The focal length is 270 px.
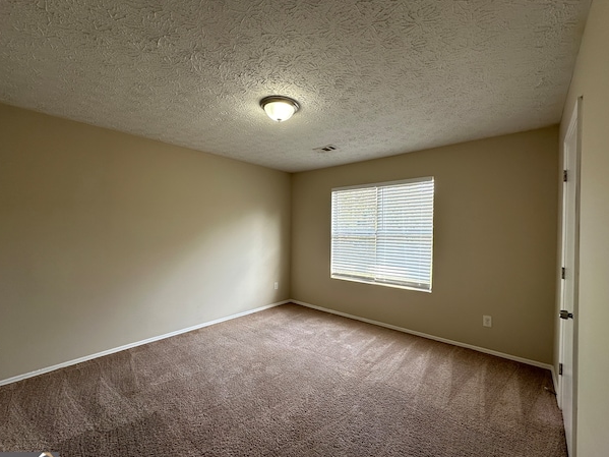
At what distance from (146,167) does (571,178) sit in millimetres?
4108

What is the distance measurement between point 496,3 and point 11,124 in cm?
373

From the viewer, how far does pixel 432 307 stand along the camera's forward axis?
11.2 ft

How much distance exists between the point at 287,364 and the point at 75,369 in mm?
2059

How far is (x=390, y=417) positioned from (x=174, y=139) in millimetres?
3641

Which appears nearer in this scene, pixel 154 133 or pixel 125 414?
pixel 125 414

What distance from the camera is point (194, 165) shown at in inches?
149

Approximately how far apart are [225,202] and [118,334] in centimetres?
211

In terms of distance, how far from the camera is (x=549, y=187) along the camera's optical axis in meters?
2.65

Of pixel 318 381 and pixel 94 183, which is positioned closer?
pixel 318 381

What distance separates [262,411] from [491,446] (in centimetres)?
158

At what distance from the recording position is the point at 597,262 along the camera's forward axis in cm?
113

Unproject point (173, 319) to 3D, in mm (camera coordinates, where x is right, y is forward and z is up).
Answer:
(-1717, 3571, -1190)

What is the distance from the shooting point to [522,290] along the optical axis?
110 inches

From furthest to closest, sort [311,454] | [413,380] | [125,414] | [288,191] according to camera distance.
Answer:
[288,191] → [413,380] → [125,414] → [311,454]

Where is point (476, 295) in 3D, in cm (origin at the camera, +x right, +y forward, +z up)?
(201, 310, -79)

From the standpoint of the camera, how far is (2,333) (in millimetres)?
2449

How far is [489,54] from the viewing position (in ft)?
5.40

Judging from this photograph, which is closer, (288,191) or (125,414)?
(125,414)

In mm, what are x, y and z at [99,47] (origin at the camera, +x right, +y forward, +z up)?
(-1235, 1674, 1088)

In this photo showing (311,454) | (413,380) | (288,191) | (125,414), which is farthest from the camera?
(288,191)

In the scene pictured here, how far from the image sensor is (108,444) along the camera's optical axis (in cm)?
176

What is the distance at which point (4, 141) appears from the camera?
246 centimetres
